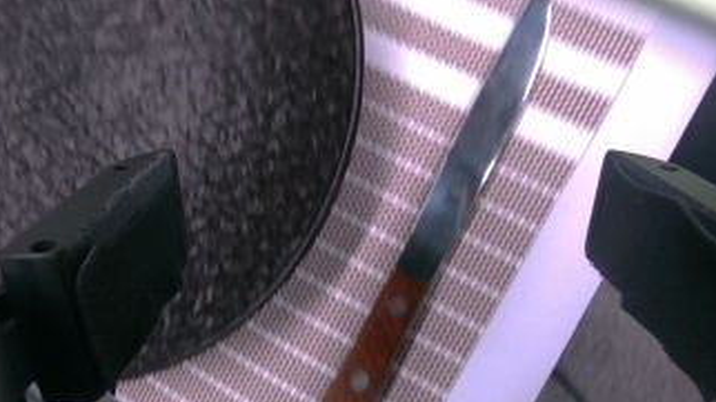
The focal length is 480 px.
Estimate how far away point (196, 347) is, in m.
0.154
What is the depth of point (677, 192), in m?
0.080
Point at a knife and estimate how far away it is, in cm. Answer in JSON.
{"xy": [450, 227], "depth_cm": 15.8}
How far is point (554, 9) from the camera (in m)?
0.157
